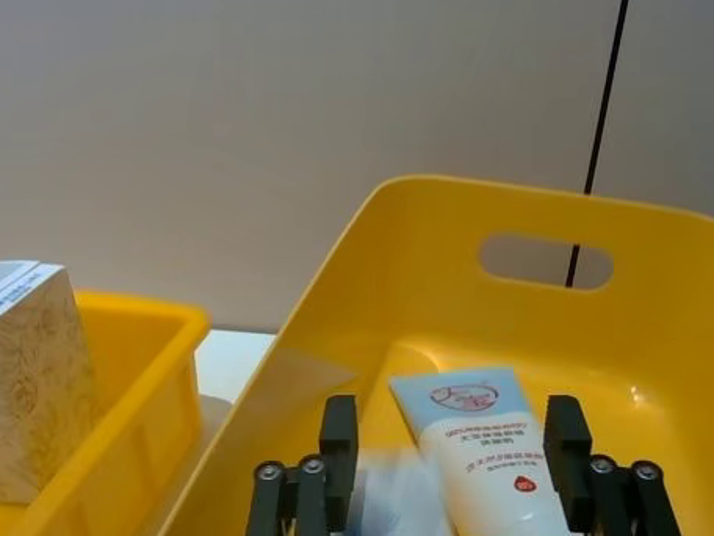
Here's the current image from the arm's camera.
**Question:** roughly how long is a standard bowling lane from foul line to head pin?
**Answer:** About 18 m (60 ft).

**Question:** The light-blue squeeze tube near 481,447 — depth? Tell me briefly.
**Answer:** Maybe 30.3 cm.

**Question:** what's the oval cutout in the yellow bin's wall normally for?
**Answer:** Gripping and carrying the bin.

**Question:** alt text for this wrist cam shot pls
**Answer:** Black gripper fingers reach into a yellow bin holding a white and light-blue tube, with another yellow bin to the left.

**Question:** What is the distance between the camera and the spot at 578,99? Answer in a sentence.
**Answer:** I'd estimate 35.1 cm.

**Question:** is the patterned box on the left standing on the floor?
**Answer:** No, it's in a yellow bin.

**Question:** I need to know: is the spot at 652,444 over 70 cm from the camera?
**Answer:** no

